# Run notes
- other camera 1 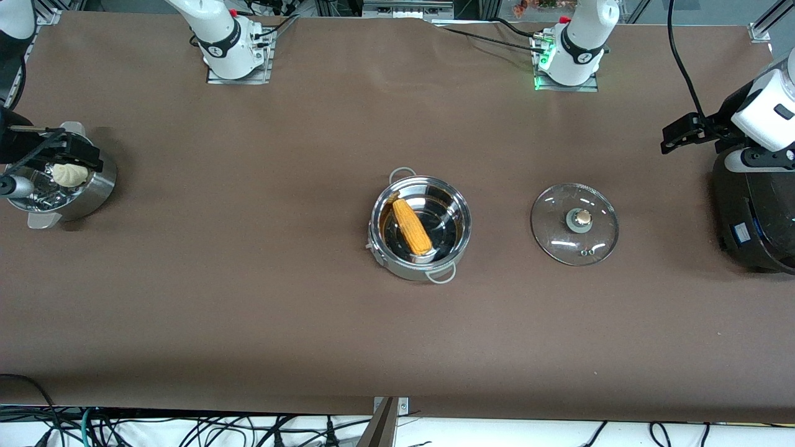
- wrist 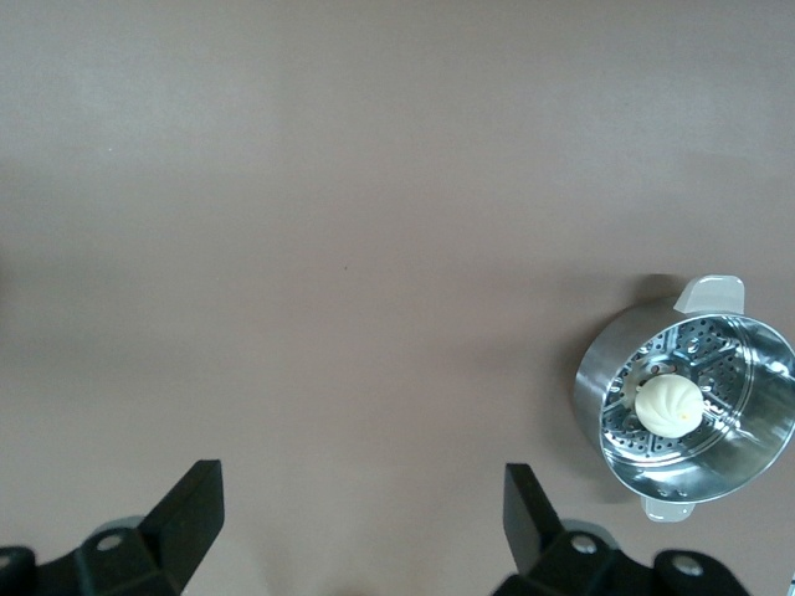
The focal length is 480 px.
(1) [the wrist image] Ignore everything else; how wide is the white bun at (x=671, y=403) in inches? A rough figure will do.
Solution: 3 inches
